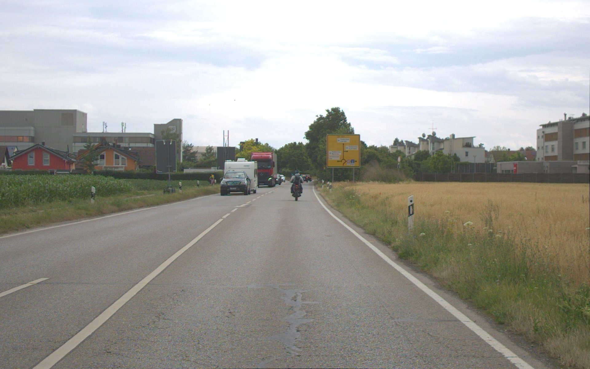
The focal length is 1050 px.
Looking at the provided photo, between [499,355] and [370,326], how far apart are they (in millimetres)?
1952

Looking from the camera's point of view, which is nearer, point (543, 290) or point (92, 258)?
point (543, 290)

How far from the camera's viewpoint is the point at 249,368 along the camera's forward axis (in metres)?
8.24

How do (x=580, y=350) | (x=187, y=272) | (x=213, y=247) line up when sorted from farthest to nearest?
(x=213, y=247) > (x=187, y=272) > (x=580, y=350)

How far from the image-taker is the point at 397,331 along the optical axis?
1040 cm

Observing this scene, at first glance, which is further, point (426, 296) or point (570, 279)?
point (426, 296)

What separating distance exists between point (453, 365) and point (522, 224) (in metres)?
11.9

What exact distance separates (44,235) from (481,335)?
17053 millimetres

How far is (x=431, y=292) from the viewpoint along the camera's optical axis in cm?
1393

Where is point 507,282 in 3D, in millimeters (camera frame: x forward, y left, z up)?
(13541, -2759, -1298)

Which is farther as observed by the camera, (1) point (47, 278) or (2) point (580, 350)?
(1) point (47, 278)

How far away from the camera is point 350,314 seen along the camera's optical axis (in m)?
11.5

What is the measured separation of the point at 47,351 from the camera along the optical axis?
887 cm

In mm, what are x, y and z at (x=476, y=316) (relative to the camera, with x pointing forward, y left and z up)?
(11677, -2037, -1490)

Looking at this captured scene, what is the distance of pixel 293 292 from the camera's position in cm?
1331

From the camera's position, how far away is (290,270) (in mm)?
16446

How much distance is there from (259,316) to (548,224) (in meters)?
8.44

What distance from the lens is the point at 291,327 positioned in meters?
10.5

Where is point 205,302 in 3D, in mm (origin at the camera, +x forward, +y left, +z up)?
(12411, 1035, -1419)

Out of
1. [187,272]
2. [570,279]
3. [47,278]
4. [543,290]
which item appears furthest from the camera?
[187,272]

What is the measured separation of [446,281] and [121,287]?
15.6ft

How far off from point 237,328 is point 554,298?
11.5 feet

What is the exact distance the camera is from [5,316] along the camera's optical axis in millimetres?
11023
